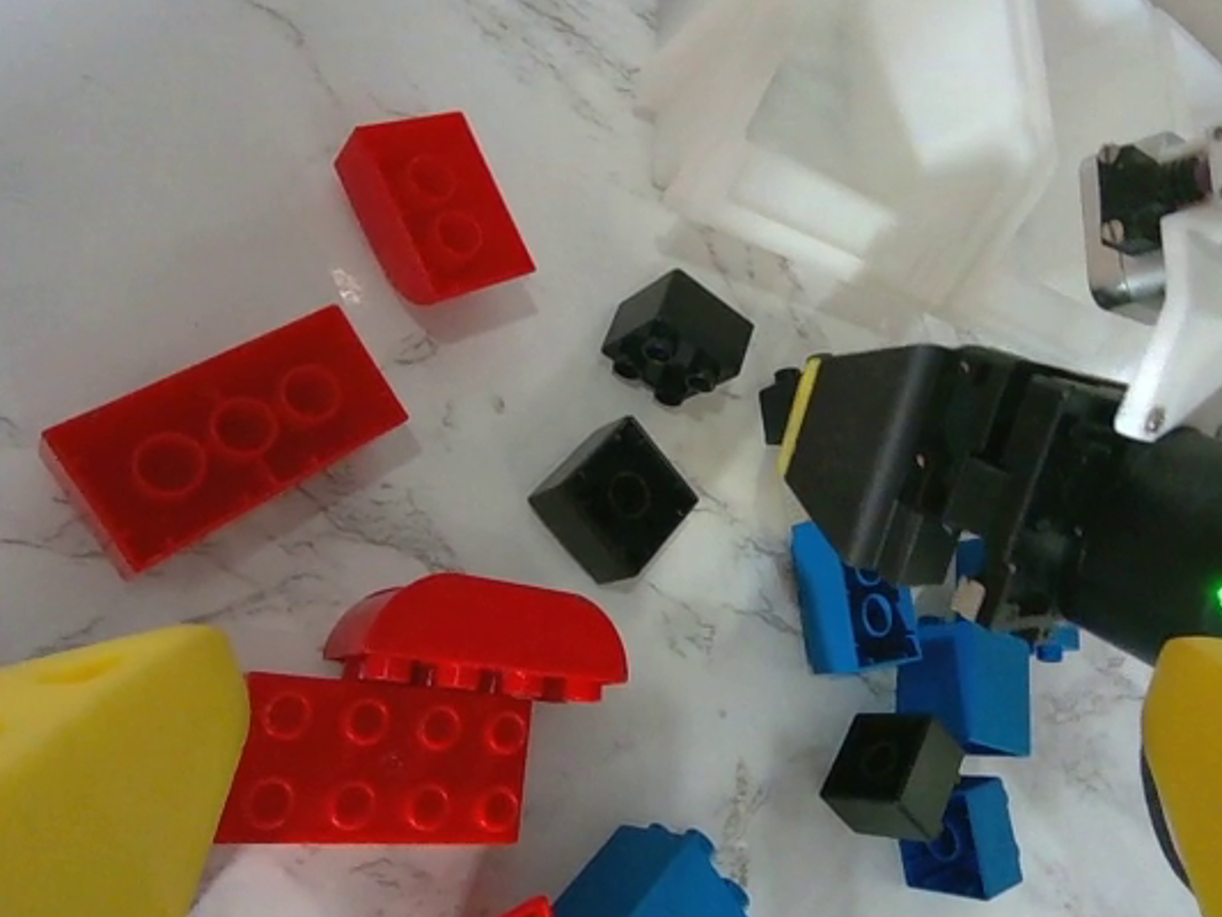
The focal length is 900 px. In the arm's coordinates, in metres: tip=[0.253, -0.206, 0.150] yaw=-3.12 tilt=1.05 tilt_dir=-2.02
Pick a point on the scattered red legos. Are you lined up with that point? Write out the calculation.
Scattered red legos: pixel (216, 436)
Spot straight below the gripper: (334, 700)
Error right in the picture ≈ -0.032 m
Error up in the picture ≈ 0.051 m
Picture right, in the arm's axes = (cos(yaw), sin(yaw)) = (cos(-3.12), sin(-3.12)) = (-1.000, -0.022)
Picture up, in the arm's axes = (-sin(yaw), cos(yaw)) = (0.022, -1.000)
Move = error right × picture right + error up × picture up = -0.032 × (-1.000, -0.022) + 0.051 × (0.022, -1.000) = (0.033, -0.050) m
Goal = tip + move = (0.253, -0.206) + (0.033, -0.050) = (0.286, -0.256) m
Length of the move = √(0.033² + (-0.050)²) = 0.060 m
Lined up (within 0.02 m)? 0.060 ≥ 0.02, so no
